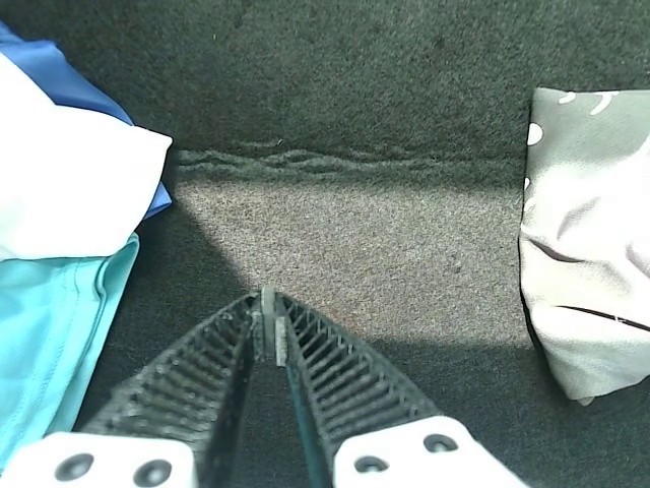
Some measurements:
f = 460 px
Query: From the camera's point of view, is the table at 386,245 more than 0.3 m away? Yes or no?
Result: no
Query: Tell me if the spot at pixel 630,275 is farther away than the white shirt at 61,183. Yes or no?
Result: yes
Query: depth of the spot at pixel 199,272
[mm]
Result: The spot at pixel 199,272 sits about 240 mm away.
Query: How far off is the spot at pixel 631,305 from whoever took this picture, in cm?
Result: It's about 23.5 cm away.
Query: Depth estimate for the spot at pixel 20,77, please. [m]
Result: Roughly 0.183 m.
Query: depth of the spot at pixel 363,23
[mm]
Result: It's roughly 215 mm from the lens.
